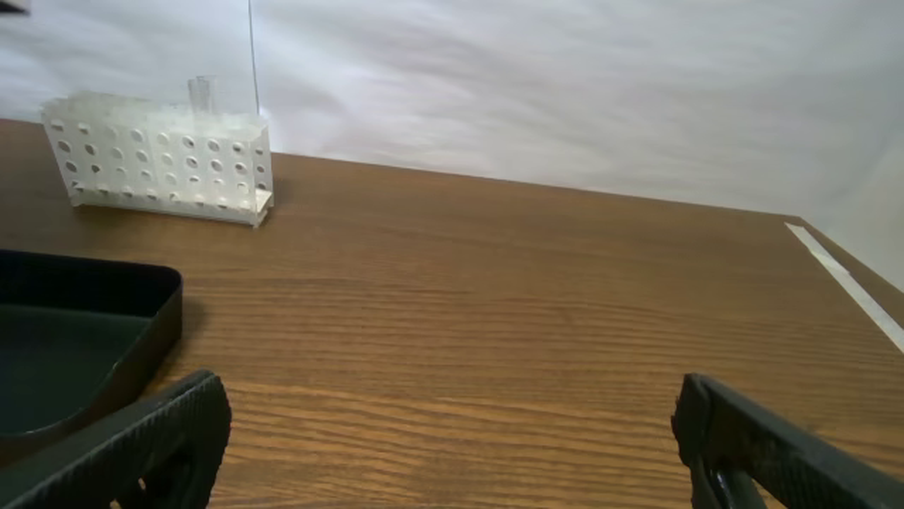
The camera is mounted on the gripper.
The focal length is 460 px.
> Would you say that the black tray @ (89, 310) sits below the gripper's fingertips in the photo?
No.
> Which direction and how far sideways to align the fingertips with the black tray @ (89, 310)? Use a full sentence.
I need to move sideways to line up with the black tray @ (89, 310), and the move is 26.1 centimeters left.
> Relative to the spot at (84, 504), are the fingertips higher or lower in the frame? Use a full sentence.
The fingertips are higher in the frame.
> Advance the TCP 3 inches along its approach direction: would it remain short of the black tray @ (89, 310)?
yes
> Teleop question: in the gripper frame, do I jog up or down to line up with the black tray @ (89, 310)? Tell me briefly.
You'd move down.
